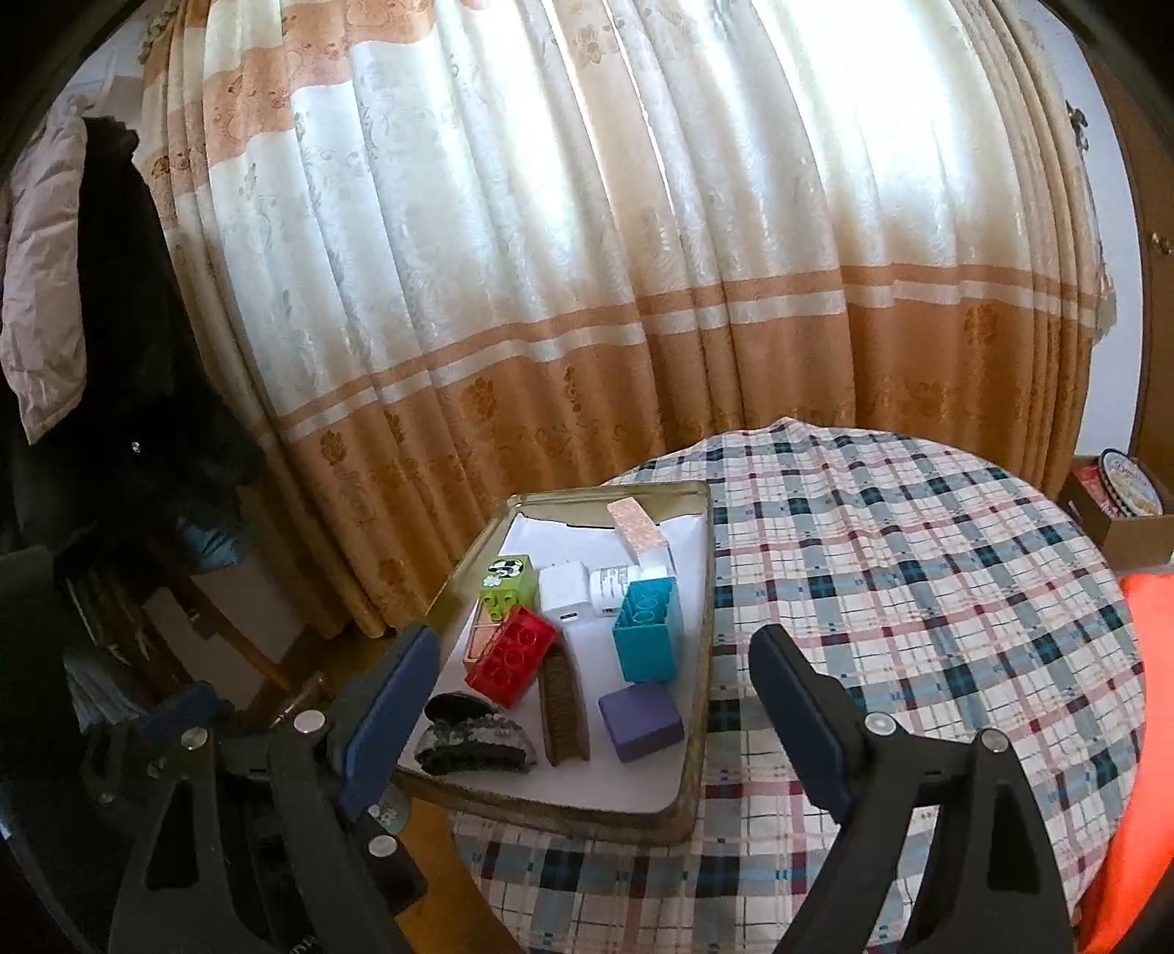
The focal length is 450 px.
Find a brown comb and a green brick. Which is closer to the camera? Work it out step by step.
Brown comb: at (564, 720), depth ≈ 24.2 cm
Green brick: at (515, 588), depth ≈ 30.8 cm
Compare the depths: 24.2 < 30.8
Closer to the camera: brown comb
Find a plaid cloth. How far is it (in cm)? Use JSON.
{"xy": [927, 581], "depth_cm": 27.4}
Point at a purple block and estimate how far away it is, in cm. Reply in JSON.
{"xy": [642, 720], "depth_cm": 22.3}
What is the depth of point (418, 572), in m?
1.06
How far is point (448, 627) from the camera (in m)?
0.33
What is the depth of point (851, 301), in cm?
56.2
